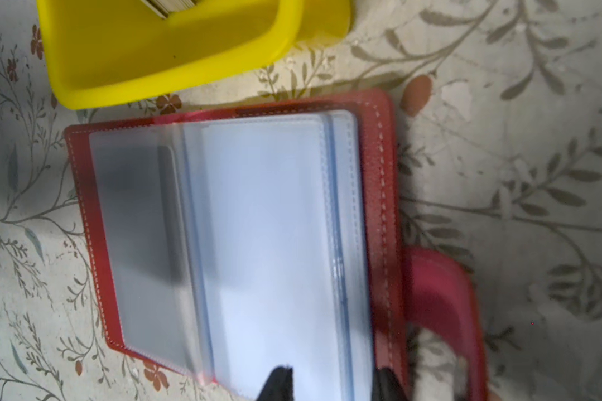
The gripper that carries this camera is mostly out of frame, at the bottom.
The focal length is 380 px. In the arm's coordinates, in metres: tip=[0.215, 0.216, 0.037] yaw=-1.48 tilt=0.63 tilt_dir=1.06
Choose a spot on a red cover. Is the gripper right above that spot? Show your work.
Red cover: pixel (442, 310)
Where the gripper would land: (362, 350)
Gap right in the image ≈ 0.022 m
Gap up in the image ≈ 0.015 m
Image right, in the arm's axes = (cos(yaw), sin(yaw)) = (cos(-1.48), sin(-1.48)) = (0.091, -0.996)
Image up, in the arm's axes = (-sin(yaw), cos(yaw)) = (0.996, 0.091)
Move = gap right × image right + gap up × image up = 0.022 × (0.091, -0.996) + 0.015 × (0.996, 0.091) = (0.017, -0.021) m
New position = tip + move = (0.215, 0.216) + (0.017, -0.021) = (0.232, 0.195) m
Distance to move = √(0.017² + (-0.021)²) = 0.027 m
Lined up (within 0.02 m)? 0.027 ≥ 0.02, so no
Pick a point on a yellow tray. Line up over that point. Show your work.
Yellow tray: pixel (123, 54)
Where the gripper would land: (362, 350)
Gap right in the image ≈ -0.082 m
Gap up in the image ≈ 0.084 m
Image right, in the arm's axes = (cos(yaw), sin(yaw)) = (cos(-1.48), sin(-1.48)) = (0.091, -0.996)
Image up, in the arm's axes = (-sin(yaw), cos(yaw)) = (0.996, 0.091)
Move = gap right × image right + gap up × image up = -0.082 × (0.091, -0.996) + 0.084 × (0.996, 0.091) = (0.076, 0.089) m
New position = tip + move = (0.215, 0.216) + (0.076, 0.089) = (0.291, 0.305) m
Distance to move = √(0.076² + 0.089²) = 0.117 m
Lined up to begin with (within 0.02 m)? 0.117 ≥ 0.02, so no
